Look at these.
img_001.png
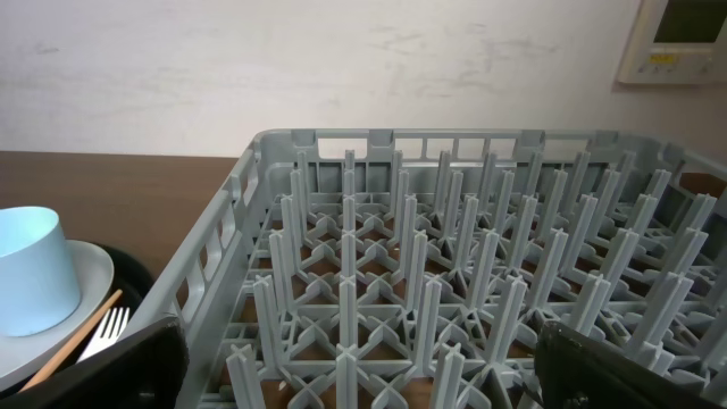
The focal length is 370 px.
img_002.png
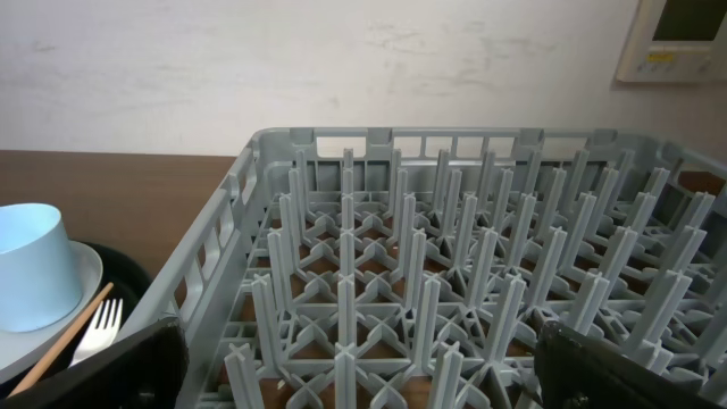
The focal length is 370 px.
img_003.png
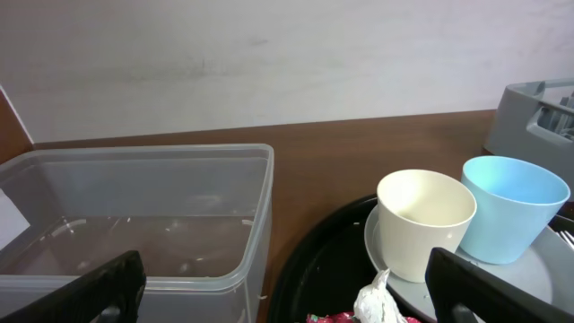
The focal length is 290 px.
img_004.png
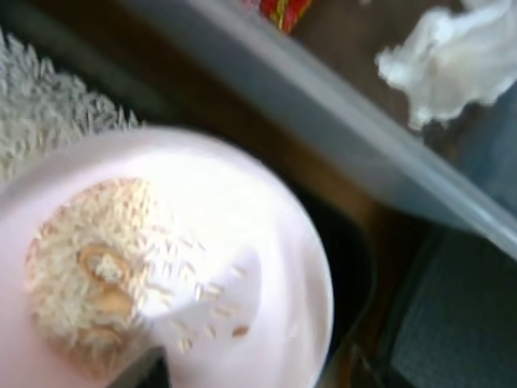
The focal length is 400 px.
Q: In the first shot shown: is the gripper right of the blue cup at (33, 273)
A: yes
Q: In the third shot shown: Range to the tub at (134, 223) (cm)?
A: roughly 38.1cm
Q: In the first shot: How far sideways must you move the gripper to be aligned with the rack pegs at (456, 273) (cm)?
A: 9.0cm right
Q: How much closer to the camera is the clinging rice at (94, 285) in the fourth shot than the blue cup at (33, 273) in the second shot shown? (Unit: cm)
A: 10.6cm
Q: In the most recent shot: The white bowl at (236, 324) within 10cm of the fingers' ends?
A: yes
